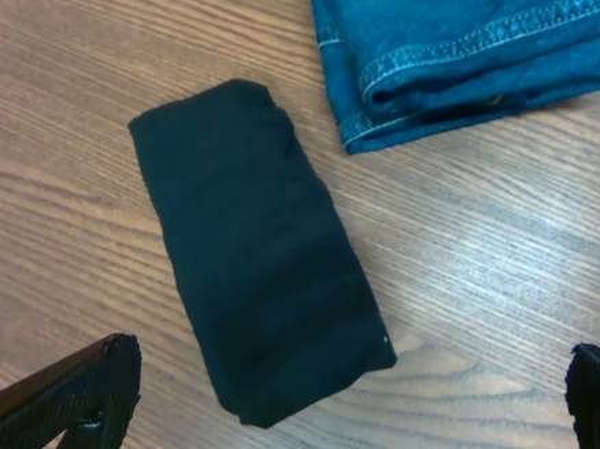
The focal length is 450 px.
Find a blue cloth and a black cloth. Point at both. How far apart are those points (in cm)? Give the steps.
Blue cloth: at (465, 39), depth ≈ 21.5 cm
Black cloth: at (273, 285), depth ≈ 24.0 cm
Offset across the image ≈ 15.7 cm
Depth offset = 24.0 - 21.5 = 2.5 cm
Distance = sqrt(offset across the image^2 + depth offset^2) = sqrt(15.7^2 + 2.5^2) = 15.9 cm
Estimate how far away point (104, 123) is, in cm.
30.4
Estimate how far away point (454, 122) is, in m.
0.269
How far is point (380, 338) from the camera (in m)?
0.231
